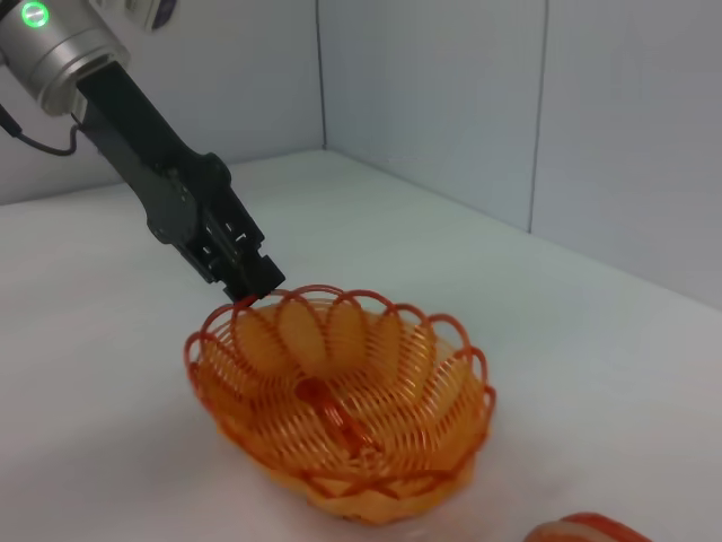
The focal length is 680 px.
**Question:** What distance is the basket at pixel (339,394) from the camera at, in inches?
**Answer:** Roughly 14.5 inches

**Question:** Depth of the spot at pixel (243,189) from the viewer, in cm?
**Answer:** Roughly 76.8 centimeters

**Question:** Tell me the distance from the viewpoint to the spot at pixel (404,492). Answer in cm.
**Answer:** Roughly 26.2 centimeters

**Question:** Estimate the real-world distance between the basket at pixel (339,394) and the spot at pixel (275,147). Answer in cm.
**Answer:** Roughly 57.0 centimeters

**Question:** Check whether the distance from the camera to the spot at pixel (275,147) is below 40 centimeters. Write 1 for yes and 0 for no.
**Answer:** 0

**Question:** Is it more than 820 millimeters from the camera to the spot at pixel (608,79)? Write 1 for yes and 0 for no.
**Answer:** 0

